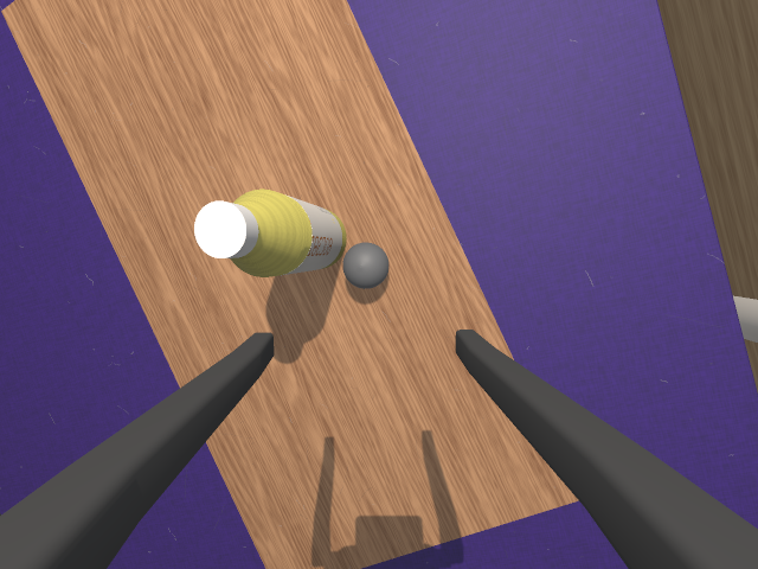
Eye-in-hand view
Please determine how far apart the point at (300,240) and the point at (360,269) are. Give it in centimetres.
7.8 cm.
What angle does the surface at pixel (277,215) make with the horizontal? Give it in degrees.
64 deg.
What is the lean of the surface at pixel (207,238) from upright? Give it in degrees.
90 deg.
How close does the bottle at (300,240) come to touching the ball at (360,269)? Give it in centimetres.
0.7 cm.
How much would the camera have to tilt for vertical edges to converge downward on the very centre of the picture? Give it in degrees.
11 deg.
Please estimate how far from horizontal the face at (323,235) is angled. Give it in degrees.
90 deg.
